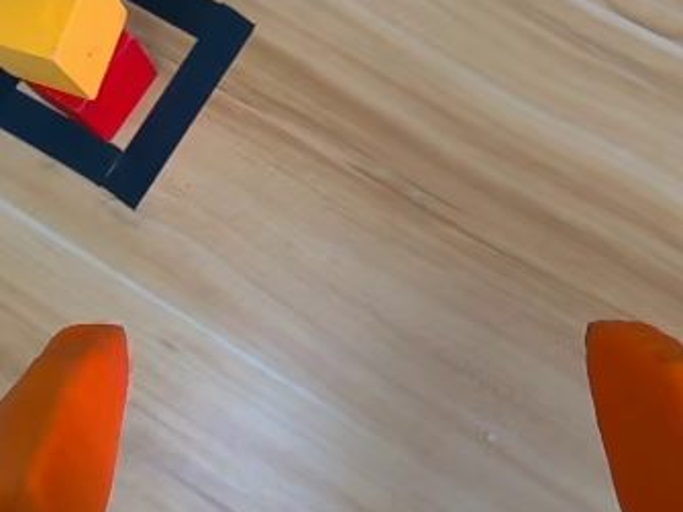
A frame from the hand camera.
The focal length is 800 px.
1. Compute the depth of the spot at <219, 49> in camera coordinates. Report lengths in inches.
Close to 14.7 in.
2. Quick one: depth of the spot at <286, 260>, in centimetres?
Roughly 35.5 cm.
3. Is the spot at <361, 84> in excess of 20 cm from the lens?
Yes
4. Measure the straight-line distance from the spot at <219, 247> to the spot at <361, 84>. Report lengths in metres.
0.098 m or so.
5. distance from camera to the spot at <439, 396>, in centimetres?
About 34.2 cm from the camera.
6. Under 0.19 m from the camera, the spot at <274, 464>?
No
